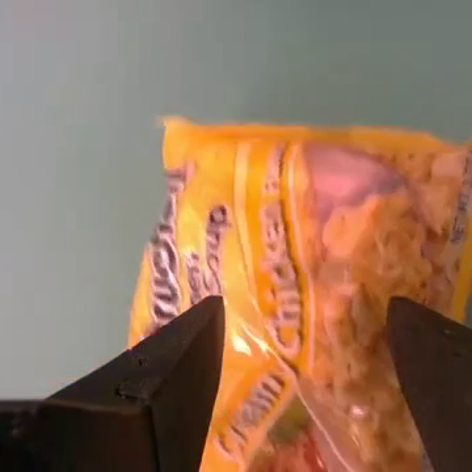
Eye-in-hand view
in-hand camera vertical offset from the tool axis to the packet: Up 0.8 in
the packet sideways correction: Right 0.2 in
